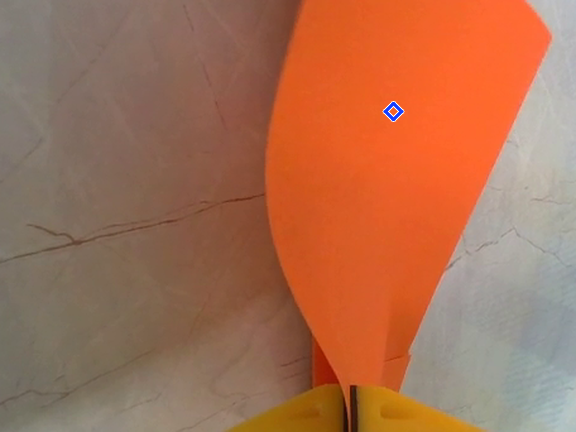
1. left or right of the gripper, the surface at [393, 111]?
right
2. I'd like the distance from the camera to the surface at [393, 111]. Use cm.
13.0 centimetres
